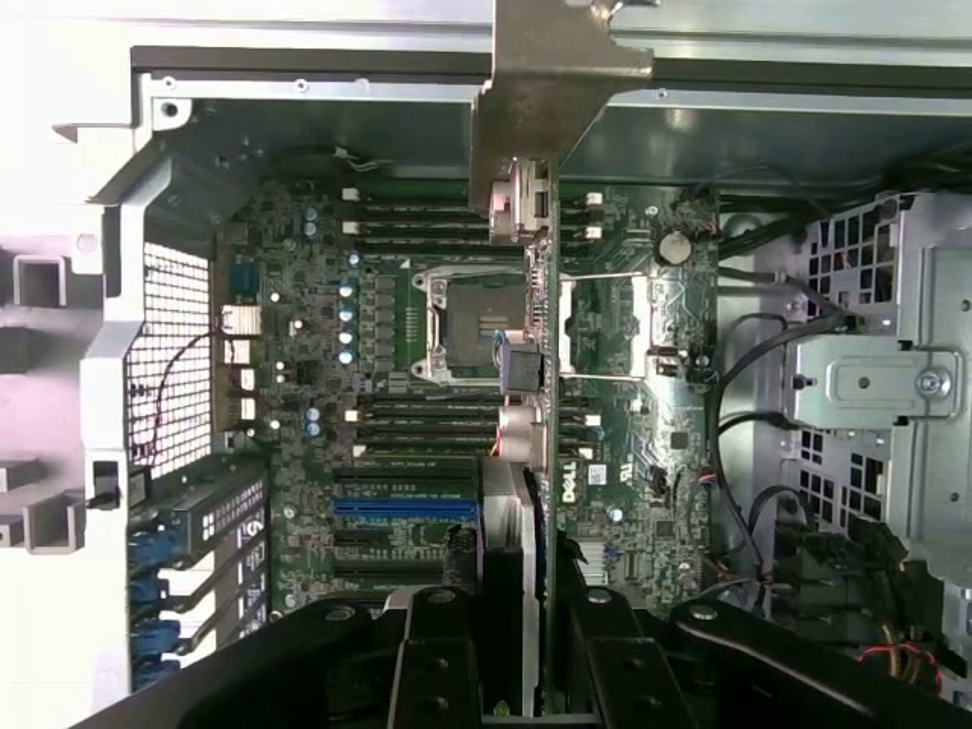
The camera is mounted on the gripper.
the silver bracket at (861, 383) real-world length = 87 mm
the silver bracket at (861, 383) measured width = 47 mm
estimated depth of the silver bracket at (861, 383) = 302 mm
